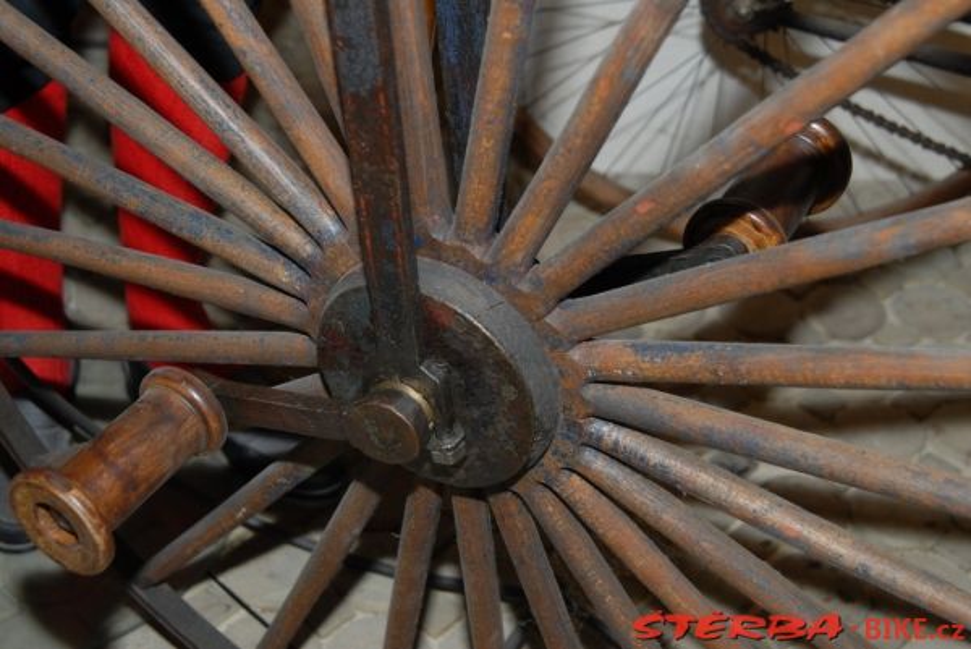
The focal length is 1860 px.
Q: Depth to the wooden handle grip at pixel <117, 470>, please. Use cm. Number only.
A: 80.1
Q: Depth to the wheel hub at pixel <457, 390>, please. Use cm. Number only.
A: 84.3
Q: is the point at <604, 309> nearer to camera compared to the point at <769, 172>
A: yes
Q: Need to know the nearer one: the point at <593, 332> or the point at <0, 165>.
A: point at <593, 332>
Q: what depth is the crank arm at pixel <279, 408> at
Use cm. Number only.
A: 85.2
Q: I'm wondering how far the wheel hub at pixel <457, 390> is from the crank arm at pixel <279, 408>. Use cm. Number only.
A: 8.3
